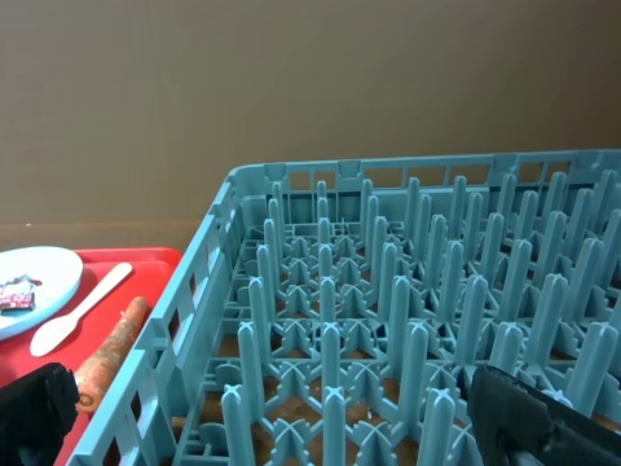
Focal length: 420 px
Tell me the distance between the camera and the point at (12,320). I need it in mm.
391 mm

Let me know the depth of the point at (98,352). I need it in mm.
327 mm

Is the point at (78,348) located more distant from the camera compared to the point at (569,52)?
nope

What is the depth value of the point at (273,381), in mm?
336 mm

Depth to the point at (406,30), please. I need it in mm.
531 mm

How far back from the lens is the point at (593,145), in mm?
593 mm

